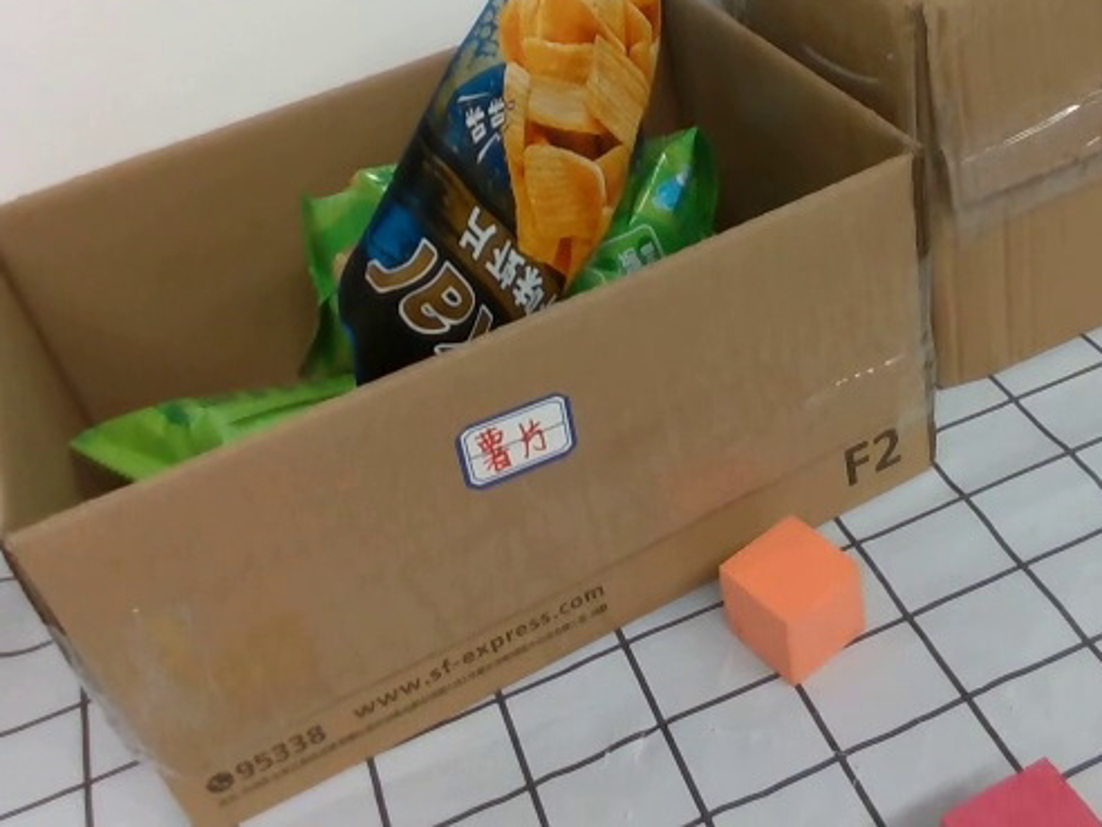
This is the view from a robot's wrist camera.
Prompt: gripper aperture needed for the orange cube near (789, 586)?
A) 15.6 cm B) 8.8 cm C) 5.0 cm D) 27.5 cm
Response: C

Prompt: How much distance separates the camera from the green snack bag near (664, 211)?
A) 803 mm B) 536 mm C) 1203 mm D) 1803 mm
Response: B

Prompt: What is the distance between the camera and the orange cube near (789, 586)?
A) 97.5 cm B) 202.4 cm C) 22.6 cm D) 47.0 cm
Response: D

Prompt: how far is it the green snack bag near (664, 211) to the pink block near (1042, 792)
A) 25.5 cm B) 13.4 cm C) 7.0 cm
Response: A

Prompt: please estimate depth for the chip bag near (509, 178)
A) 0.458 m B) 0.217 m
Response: A

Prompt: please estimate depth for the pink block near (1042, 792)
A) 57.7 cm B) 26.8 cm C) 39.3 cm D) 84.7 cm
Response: C

